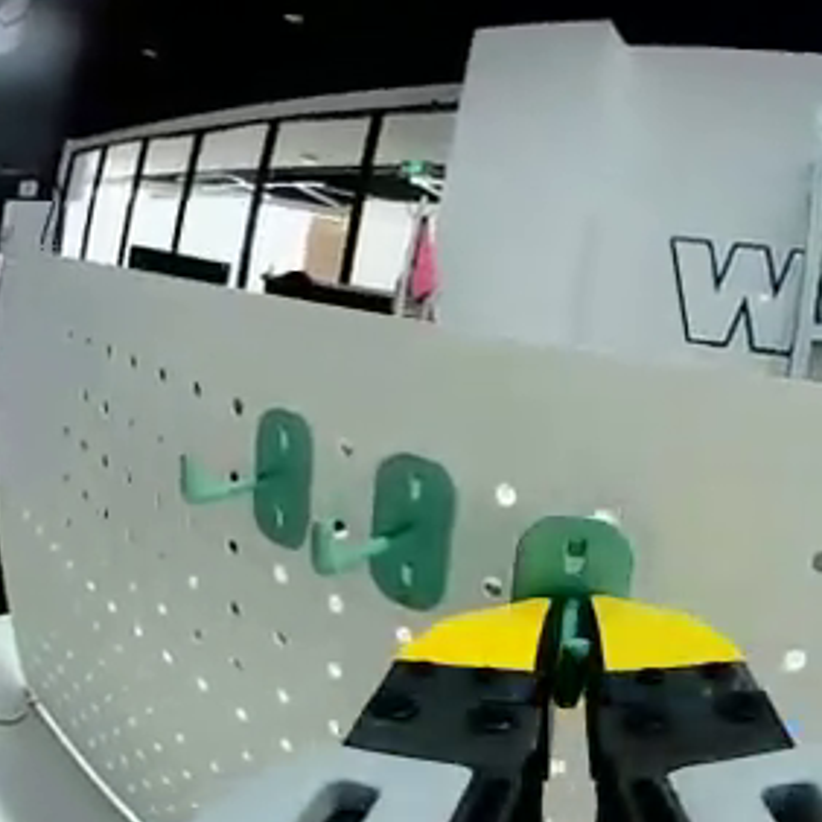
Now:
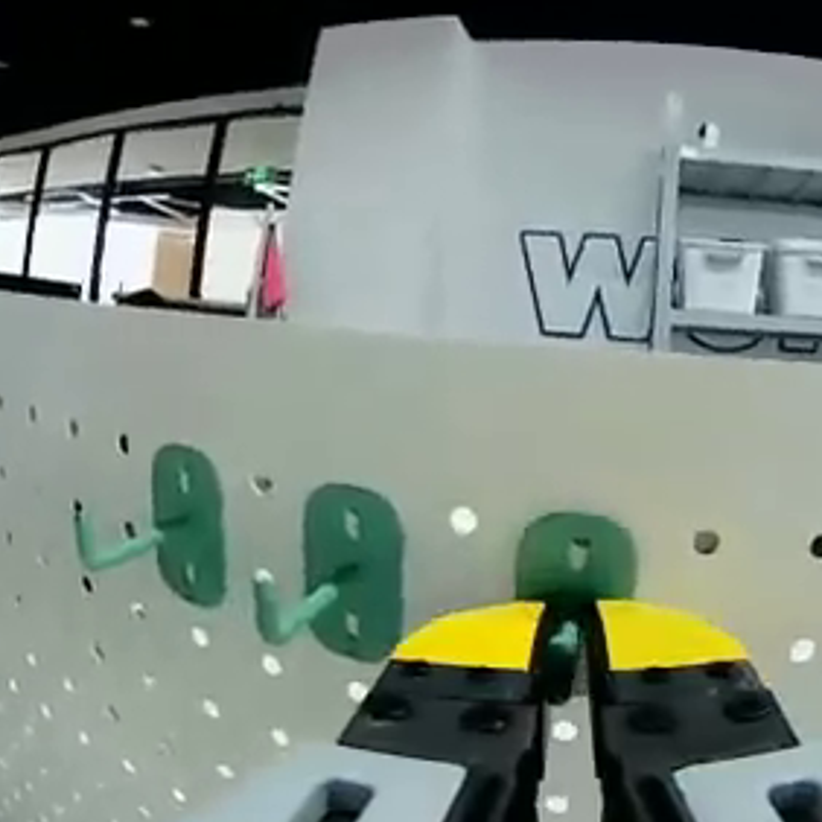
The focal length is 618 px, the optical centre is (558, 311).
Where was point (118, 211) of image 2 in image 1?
[270, 195]
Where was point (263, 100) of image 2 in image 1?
[419, 96]
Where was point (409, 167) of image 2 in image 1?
[562, 168]
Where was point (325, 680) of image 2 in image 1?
[379, 622]
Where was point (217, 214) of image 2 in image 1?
[370, 203]
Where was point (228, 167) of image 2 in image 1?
[383, 159]
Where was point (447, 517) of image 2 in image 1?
[493, 491]
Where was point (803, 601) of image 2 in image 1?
[803, 616]
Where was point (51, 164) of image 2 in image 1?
[204, 148]
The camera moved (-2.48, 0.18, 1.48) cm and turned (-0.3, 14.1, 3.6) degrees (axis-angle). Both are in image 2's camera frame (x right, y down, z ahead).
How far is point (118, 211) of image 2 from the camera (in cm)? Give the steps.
Match in image 1: (270, 195)
Lens distortion: too large to triangulate
Estimated depth ≈ 336.8 cm
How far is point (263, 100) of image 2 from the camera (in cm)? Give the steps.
Match in image 1: (419, 96)
Lens distortion: too large to triangulate
Estimated depth ≈ 322.7 cm
